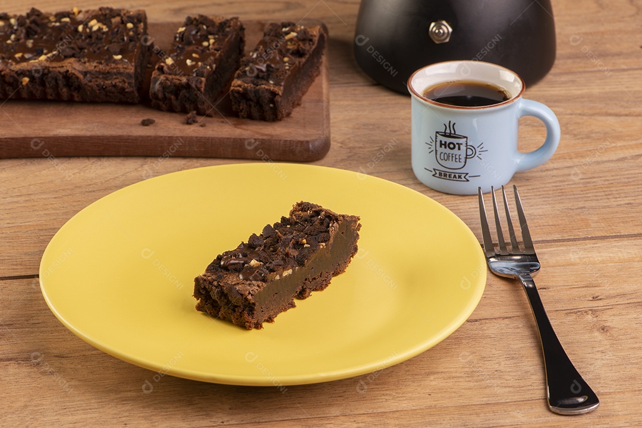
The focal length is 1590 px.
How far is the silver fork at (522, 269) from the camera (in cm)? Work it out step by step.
Edges: (492, 186), (578, 413)
Real size: about 12.3 cm
Size in pixels = sqrt((578 - 492)^2 + (413 - 186)^2) = 243 px
Depth = focal length * real size / size in pixels = 1590 * 12.3 / 243 = 80.5 cm
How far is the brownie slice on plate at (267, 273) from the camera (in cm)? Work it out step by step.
Edges: (209, 316), (358, 216)
Real size: about 9.2 cm
Size in pixels = sqrt((358 - 209)^2 + (316 - 216)^2) = 179 px
Depth = focal length * real size / size in pixels = 1590 * 9.2 / 179 = 81.7 cm
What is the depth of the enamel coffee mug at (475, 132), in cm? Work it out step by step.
Edges: (410, 129), (560, 129)
Real size: about 8.5 cm
Size in pixels = 560 - 410 = 150 px
Depth = focal length * real size / size in pixels = 1590 * 8.5 / 150 = 90.1 cm
